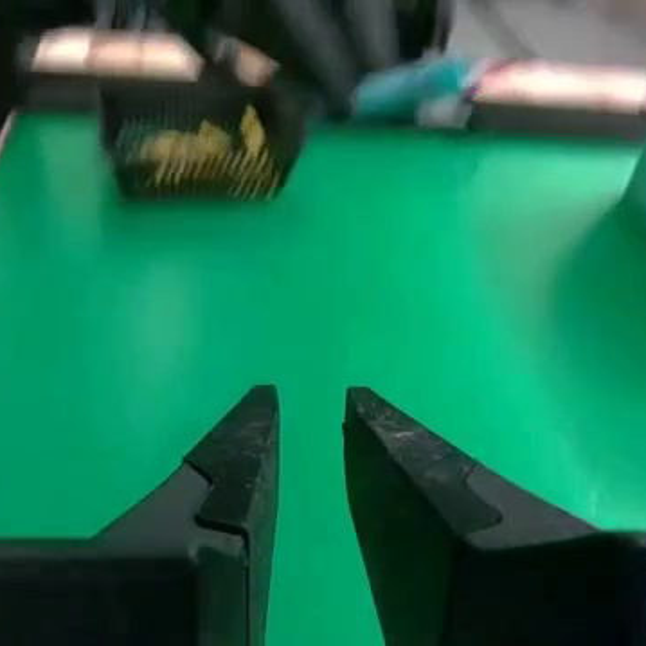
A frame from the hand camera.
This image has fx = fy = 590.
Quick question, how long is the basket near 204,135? around 17.0 cm
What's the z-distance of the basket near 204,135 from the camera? around 51.2 cm
